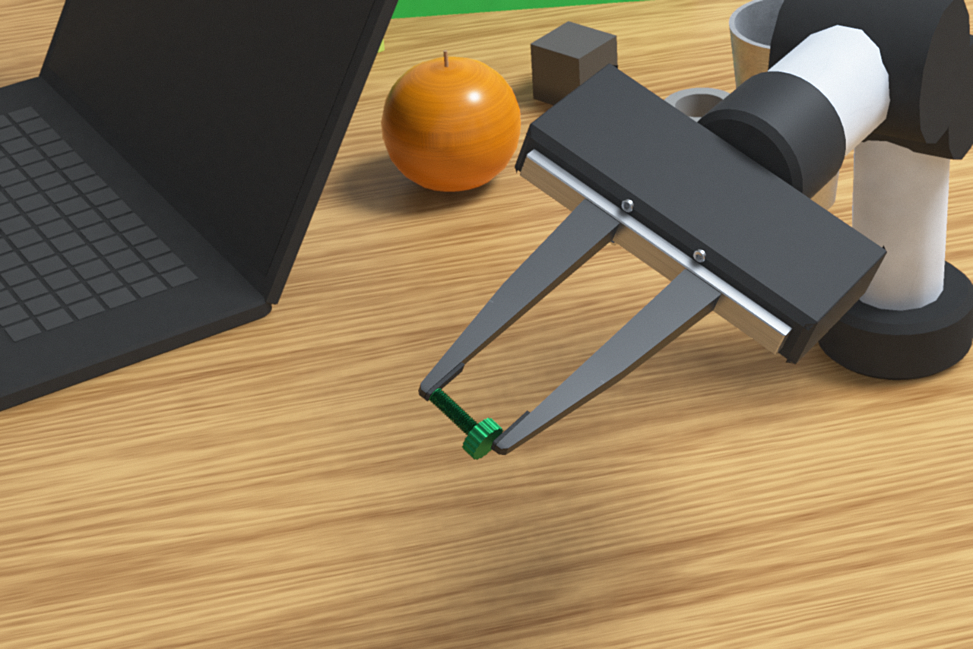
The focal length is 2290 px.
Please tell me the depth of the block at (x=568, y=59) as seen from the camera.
Roughly 4.8 feet.
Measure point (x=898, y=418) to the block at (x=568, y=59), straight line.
Roughly 1.3 feet.
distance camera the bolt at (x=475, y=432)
Roughly 2.6 feet.
